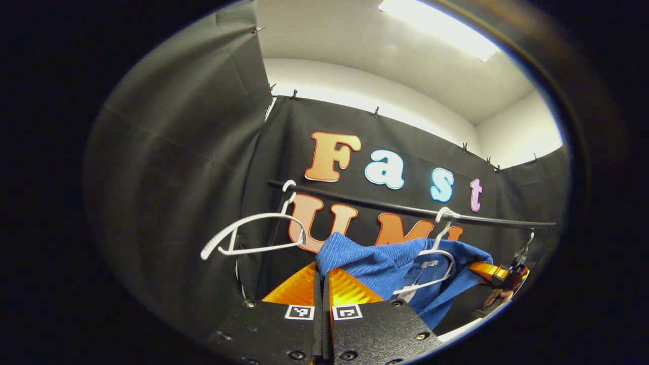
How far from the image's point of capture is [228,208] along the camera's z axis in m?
0.68

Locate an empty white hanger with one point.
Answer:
[248,234]

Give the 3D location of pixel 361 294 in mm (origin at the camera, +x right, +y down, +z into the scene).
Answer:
(24, 82, 81)

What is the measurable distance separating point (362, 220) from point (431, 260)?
1.732ft

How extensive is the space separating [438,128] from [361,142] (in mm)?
827

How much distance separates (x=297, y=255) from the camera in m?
0.77

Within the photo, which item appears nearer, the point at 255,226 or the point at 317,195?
the point at 317,195

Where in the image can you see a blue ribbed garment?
(385,263)

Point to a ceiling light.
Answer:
(441, 28)

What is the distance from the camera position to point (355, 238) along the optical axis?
74.7 centimetres

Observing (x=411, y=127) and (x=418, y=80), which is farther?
(x=418, y=80)

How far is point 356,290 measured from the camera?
87mm

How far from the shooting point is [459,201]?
29.33 inches

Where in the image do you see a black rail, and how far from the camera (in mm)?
(385,205), 286 mm

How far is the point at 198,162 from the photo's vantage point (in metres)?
0.46

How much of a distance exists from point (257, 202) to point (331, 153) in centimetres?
48.8

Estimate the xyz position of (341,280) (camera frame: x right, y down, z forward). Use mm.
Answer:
(14, 82, 103)

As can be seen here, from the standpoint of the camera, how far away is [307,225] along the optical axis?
0.75m

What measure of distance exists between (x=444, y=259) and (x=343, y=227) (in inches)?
21.43

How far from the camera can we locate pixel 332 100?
3.224 ft

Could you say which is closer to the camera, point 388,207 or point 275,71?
point 388,207
